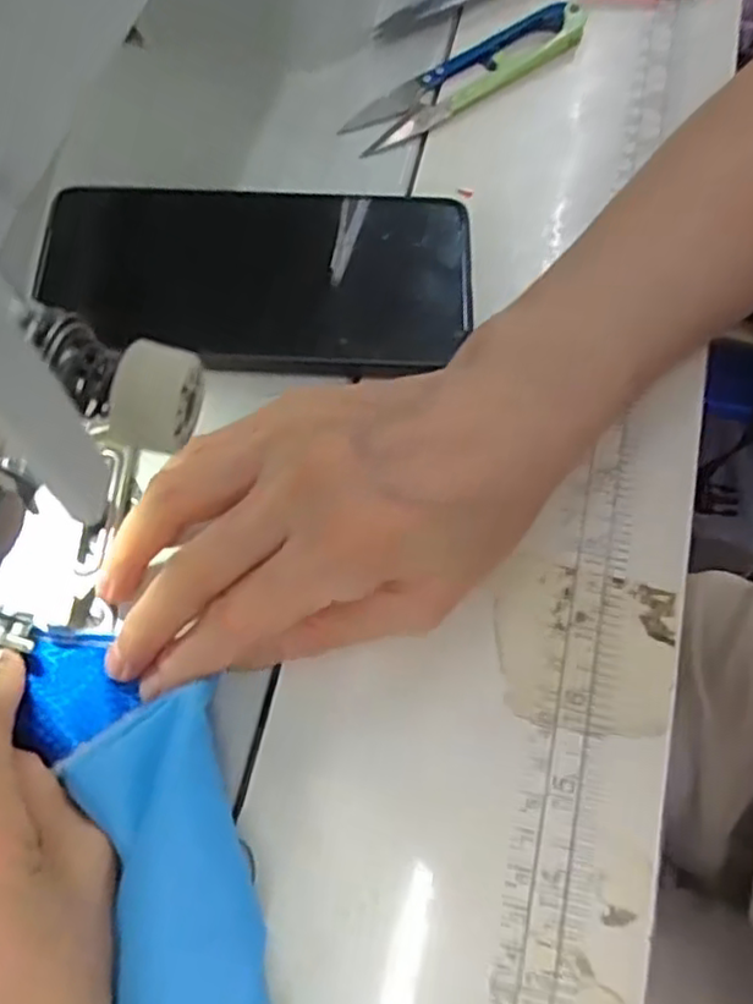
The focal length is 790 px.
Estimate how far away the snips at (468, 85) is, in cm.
34.5
